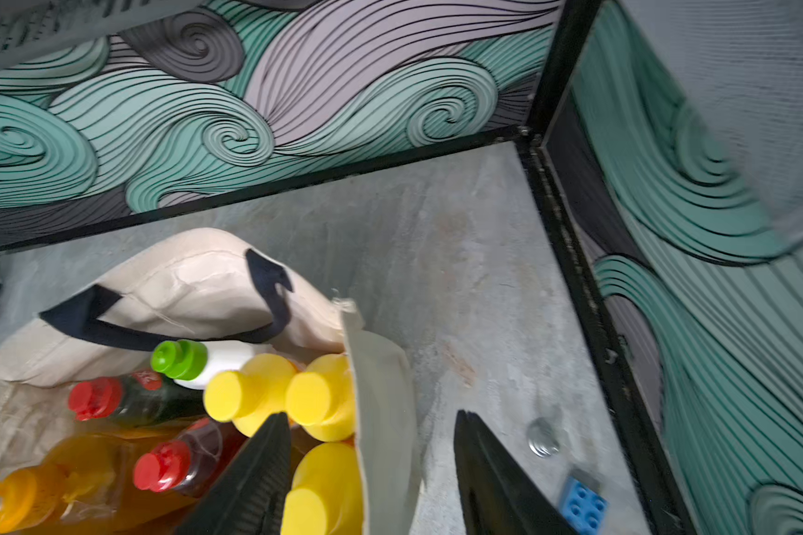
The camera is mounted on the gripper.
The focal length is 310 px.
> If the arm picks up the yellow cap located at [322, 388] and sets it down on the blue toy brick located at [582, 506], is its sideways motion in the image rightward?
Yes.
> After flipping this image so left swaps with right, is the blue toy brick located at [582, 506] on the right or left?
Left.
> In image pixel coordinates, with x growing rightward, does the white bottle located at [189, 362] have a smaller x value than the yellow cap located at [322, 388]?
Yes.
> If a photographer sorted just the blue toy brick located at [582, 506] and the yellow cap located at [322, 388] into near and far layers, would the yellow cap located at [322, 388] go in the background or the foreground?
The foreground.
> If a sonar at the camera pinged, whose echo would come back first, the blue toy brick located at [582, 506] or the yellow cap located at [322, 388]?
The yellow cap.
